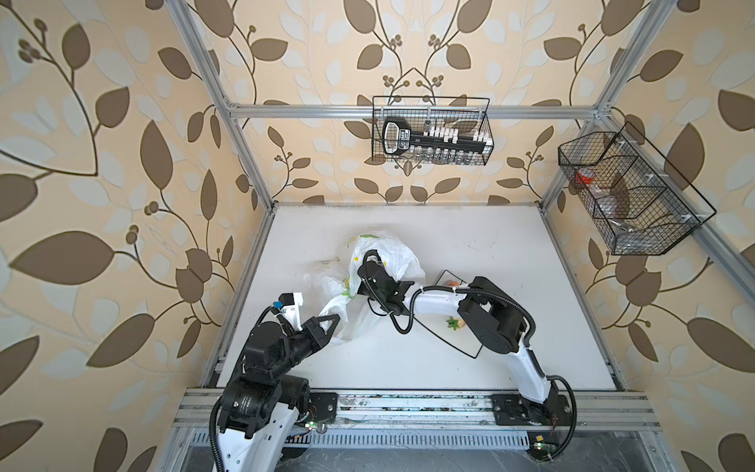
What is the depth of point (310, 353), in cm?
61.4
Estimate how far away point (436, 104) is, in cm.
93.2
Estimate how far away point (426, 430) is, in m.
0.725
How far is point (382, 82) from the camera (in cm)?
88.2
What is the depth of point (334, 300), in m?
0.691
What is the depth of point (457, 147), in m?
0.859
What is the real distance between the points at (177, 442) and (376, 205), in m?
0.953
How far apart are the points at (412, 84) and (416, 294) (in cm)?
63.7
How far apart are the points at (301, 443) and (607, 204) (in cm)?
103.6
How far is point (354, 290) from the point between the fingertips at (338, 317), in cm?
8.7
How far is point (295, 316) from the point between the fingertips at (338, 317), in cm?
11.0
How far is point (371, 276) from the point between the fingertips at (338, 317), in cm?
12.7
